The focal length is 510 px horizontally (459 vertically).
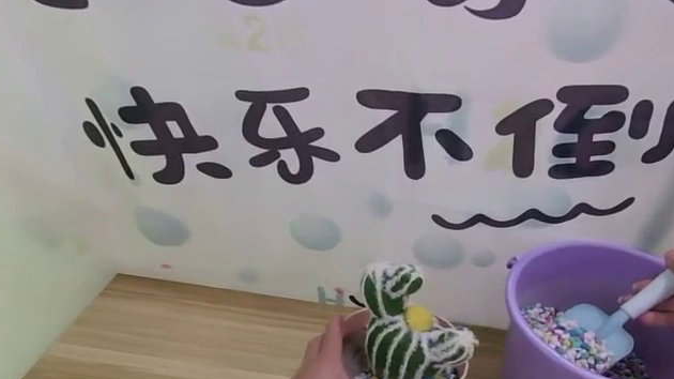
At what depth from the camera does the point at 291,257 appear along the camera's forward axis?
2.080 feet

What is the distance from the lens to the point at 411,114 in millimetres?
470

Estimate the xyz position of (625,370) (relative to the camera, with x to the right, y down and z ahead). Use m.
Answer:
(0.319, 0.219, 0.508)

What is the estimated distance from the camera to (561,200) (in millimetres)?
488

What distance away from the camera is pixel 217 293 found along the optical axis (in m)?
0.699

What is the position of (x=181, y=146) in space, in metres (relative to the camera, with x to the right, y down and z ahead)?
(-0.147, -0.043, 0.529)

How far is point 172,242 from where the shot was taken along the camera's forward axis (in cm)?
65.4

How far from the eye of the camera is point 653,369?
20.03 inches

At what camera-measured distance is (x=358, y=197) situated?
1.793 ft

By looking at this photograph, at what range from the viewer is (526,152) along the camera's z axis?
0.463m

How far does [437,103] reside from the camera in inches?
17.83

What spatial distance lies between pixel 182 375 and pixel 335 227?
0.262 m

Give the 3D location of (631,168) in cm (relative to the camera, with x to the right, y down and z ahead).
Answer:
(27.3, -2.4, 45.3)

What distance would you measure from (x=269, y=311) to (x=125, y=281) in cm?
20.9

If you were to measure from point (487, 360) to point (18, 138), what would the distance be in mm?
568

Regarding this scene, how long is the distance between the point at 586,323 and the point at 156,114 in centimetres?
45.2
